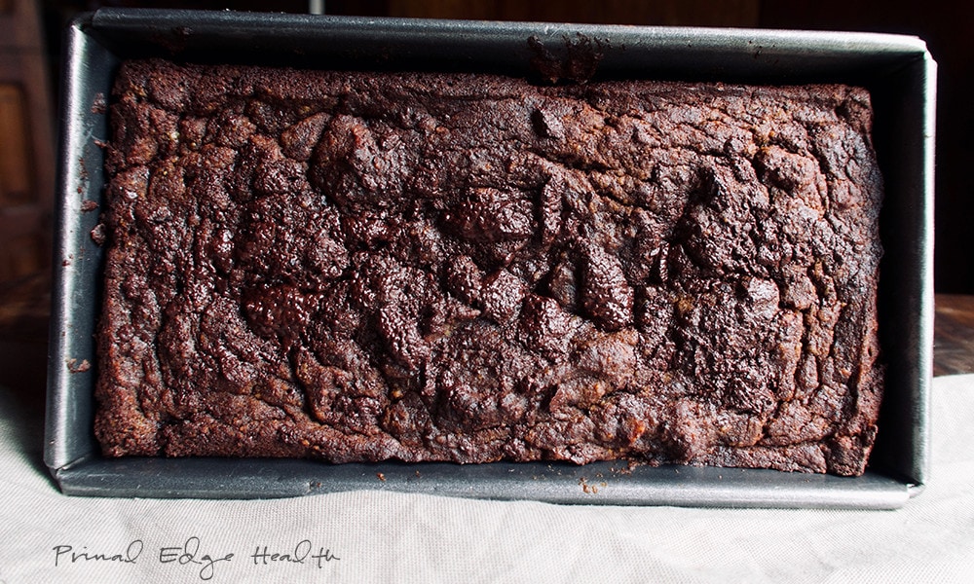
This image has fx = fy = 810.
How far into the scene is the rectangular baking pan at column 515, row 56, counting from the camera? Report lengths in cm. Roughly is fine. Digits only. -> 23
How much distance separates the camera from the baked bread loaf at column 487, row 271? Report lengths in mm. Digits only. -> 234
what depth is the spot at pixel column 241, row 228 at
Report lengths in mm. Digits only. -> 231
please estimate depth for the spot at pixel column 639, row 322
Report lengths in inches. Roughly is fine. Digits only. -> 9
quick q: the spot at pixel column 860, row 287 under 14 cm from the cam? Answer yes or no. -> no
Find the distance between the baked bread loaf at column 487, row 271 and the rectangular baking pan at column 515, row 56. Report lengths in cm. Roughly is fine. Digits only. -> 6
